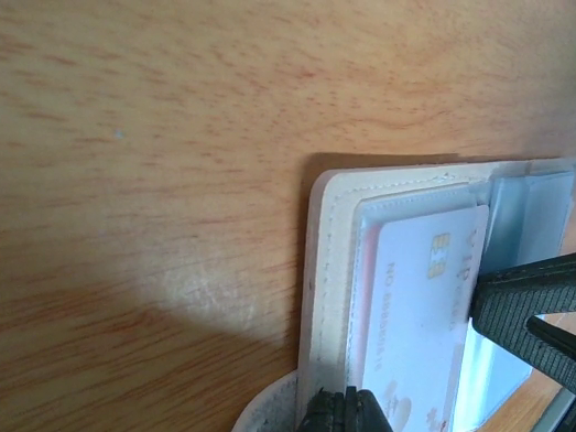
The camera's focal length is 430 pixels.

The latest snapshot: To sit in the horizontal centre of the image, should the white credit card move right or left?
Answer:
left
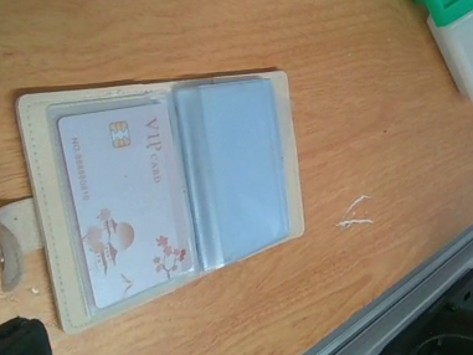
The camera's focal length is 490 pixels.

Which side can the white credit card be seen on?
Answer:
left
